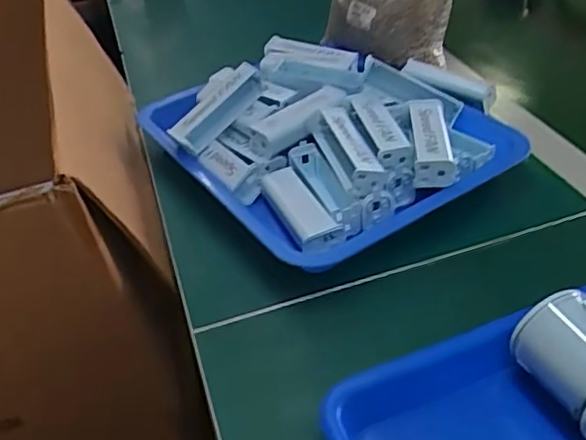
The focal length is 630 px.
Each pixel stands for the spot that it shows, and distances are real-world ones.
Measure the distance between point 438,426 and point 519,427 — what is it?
4.8 cm

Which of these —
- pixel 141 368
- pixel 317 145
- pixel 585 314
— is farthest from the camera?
pixel 141 368

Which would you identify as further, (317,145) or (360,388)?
(317,145)

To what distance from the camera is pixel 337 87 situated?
0.630 meters

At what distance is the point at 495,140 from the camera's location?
0.568m

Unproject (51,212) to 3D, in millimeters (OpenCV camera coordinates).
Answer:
(-166, -5, 434)

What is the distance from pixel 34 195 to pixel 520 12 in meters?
0.894

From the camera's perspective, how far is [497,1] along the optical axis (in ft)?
3.604

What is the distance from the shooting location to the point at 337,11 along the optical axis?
746 mm

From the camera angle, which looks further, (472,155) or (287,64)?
(287,64)

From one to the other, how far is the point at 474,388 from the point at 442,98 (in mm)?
305

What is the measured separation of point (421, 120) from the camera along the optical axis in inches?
21.82

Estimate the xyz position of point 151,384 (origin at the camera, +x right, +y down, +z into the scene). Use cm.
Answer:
(-15.0, 17.4, 66.7)

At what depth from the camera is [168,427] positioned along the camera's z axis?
69.3 centimetres

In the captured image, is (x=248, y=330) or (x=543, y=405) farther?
(x=248, y=330)

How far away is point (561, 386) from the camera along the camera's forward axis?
35.9cm

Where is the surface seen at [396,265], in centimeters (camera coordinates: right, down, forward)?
(8.2, 3.6, 49.8)

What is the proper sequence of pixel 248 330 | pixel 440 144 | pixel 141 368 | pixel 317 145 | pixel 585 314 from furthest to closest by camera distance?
1. pixel 141 368
2. pixel 317 145
3. pixel 440 144
4. pixel 248 330
5. pixel 585 314

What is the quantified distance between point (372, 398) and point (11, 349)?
32.3 cm

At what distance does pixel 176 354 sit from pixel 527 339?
0.386m

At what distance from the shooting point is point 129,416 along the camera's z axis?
2.234 feet

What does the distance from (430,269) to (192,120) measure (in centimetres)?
26.6

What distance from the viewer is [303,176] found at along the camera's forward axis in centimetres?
58.9
